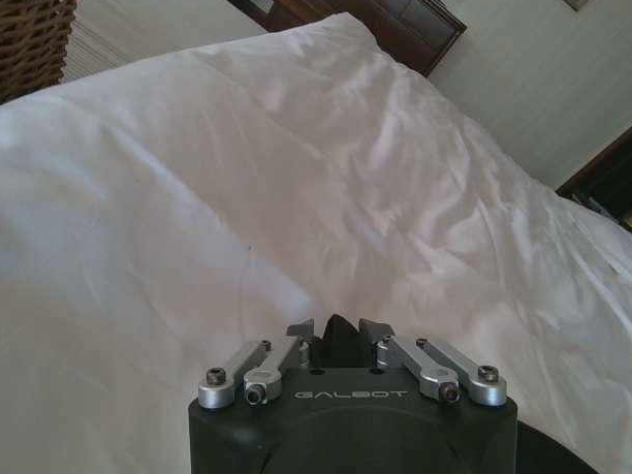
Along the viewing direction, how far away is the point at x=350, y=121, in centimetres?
Approximately 60.2 centimetres.
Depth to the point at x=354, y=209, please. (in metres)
It's 0.409 metres away.
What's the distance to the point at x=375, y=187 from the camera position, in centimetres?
The depth is 51.3 centimetres.
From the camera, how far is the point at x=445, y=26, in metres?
Depth: 2.598 metres.
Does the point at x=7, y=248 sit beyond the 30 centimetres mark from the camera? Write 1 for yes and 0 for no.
0
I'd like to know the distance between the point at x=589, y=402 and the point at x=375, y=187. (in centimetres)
Somewhere around 32.8 centimetres.
